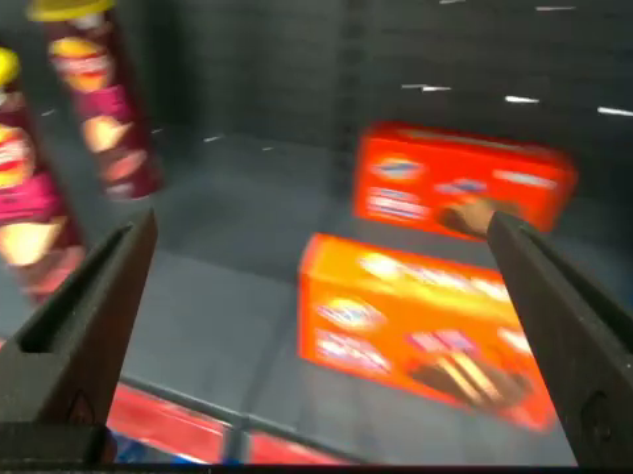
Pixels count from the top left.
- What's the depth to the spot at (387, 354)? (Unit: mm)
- around 337 millimeters
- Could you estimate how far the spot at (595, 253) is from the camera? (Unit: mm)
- around 453 millimeters
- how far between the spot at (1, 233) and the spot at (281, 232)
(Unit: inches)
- around 10.1 inches
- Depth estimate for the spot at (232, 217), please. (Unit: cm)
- around 48.2 centimeters
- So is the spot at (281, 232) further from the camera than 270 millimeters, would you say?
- yes
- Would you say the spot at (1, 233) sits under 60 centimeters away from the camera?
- yes
